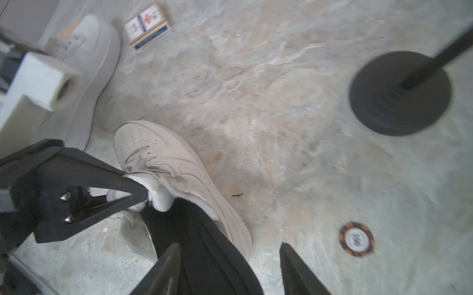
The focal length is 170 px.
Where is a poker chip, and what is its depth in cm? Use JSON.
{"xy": [356, 239], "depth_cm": 22.1}
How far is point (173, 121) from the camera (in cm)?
31.2
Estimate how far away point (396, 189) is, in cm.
22.4
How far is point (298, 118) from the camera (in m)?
0.267
